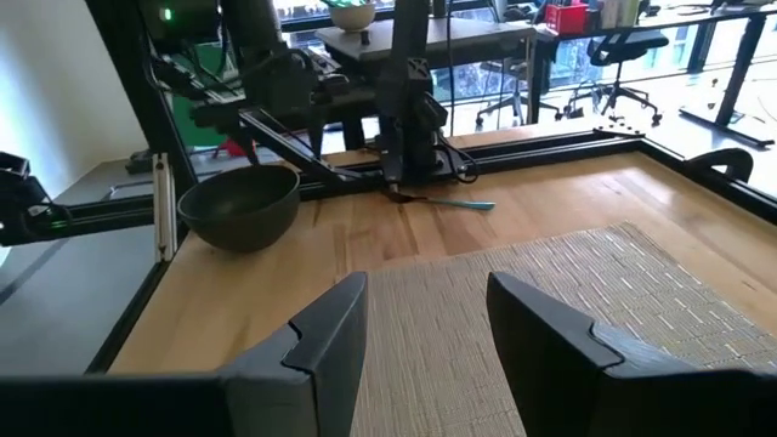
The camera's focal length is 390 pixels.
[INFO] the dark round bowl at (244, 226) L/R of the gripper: left
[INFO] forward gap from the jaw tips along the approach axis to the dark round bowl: 33.3 centimetres
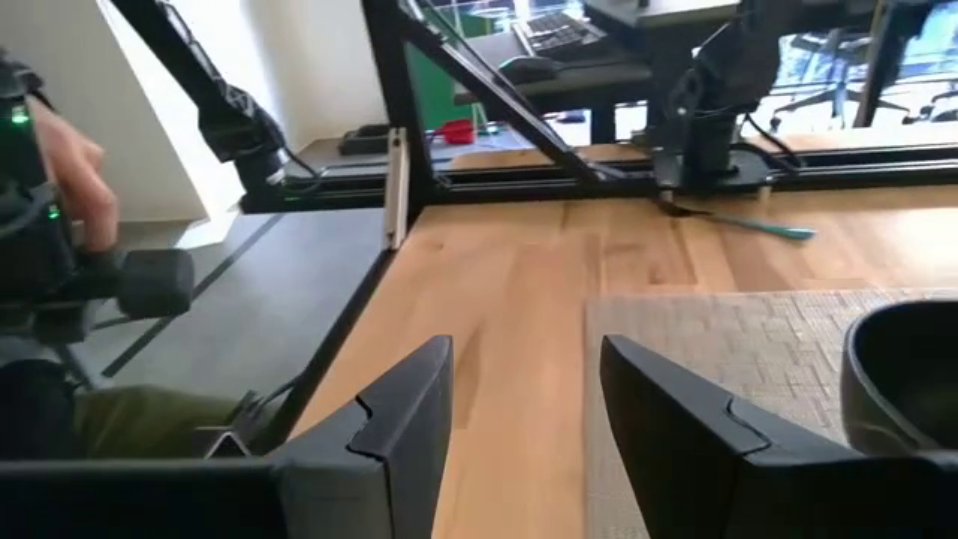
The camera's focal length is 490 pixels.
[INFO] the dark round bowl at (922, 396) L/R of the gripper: right
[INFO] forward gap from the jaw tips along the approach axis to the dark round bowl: 11.6 centimetres
